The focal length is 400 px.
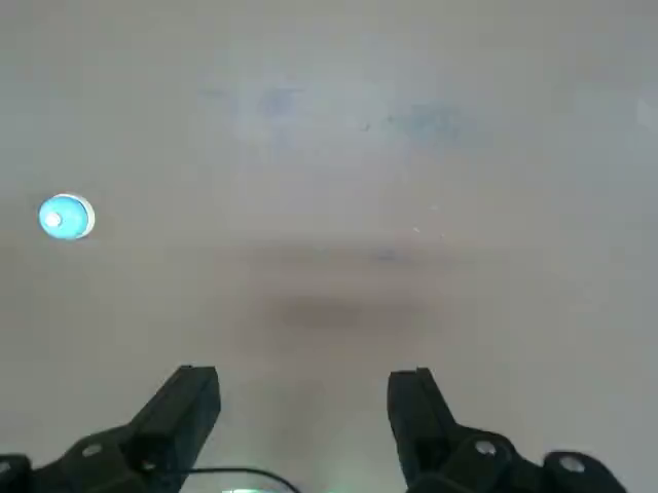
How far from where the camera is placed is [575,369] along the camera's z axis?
2.032 ft

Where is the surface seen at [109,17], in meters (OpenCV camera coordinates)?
(-0.288, -0.301, 0.509)

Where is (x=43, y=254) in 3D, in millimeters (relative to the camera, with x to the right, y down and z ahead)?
(-417, 5, 570)

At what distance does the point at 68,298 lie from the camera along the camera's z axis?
1.917 feet

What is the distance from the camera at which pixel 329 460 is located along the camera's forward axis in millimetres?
648

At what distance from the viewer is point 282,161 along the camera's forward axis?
54.8 centimetres

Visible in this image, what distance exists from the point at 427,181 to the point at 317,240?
0.577 feet

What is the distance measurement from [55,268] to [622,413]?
2.977 ft

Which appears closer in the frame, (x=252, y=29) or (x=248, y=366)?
(x=252, y=29)

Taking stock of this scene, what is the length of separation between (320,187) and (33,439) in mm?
610

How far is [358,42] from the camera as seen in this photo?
0.519 meters

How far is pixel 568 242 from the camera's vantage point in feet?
1.891

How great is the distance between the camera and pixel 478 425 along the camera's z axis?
2.102 feet

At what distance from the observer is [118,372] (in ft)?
2.001

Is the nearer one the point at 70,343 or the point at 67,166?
the point at 67,166

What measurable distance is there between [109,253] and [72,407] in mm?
264

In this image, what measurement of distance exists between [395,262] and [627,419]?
1.541 ft

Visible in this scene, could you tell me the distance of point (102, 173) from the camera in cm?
54.8

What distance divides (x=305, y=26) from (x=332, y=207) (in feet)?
0.786

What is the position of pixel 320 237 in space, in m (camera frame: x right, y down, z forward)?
(-0.017, -0.019, 0.570)

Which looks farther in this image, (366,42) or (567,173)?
(567,173)
